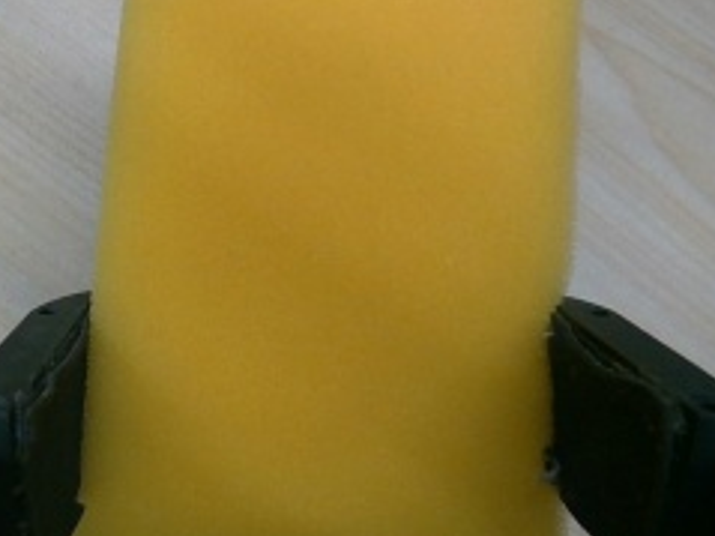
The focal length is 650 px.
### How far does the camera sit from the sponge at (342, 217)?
0.093 m

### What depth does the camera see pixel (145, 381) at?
0.087 m

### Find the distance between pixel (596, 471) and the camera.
0.084 m

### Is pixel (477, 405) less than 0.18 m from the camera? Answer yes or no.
yes

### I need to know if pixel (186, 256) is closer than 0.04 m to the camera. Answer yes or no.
no

